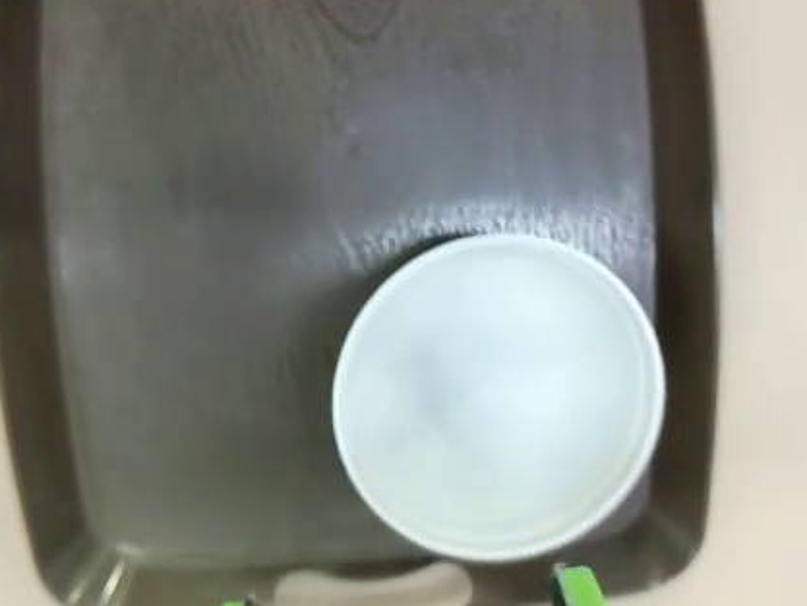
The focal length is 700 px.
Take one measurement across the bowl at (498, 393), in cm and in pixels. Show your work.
Physical size ≈ 11.4 cm
Opposite edges: (498, 235), (498, 562)
Size in pixels = 562 - 235 = 327 px
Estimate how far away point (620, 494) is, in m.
0.236
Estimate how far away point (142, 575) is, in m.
0.291
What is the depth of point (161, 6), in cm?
25.1
